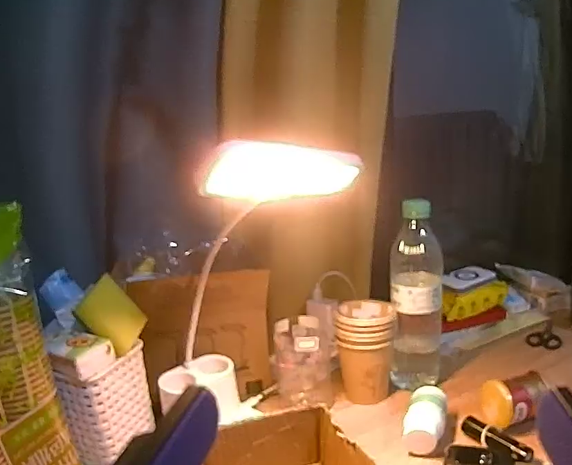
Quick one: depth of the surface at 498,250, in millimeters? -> Roughly 1050 mm from the viewpoint.
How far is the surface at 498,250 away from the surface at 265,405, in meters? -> Close to 0.847 m.
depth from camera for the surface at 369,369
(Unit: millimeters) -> Depth: 451 mm.
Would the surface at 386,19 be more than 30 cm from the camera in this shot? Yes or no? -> yes
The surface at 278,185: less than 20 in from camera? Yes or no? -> yes
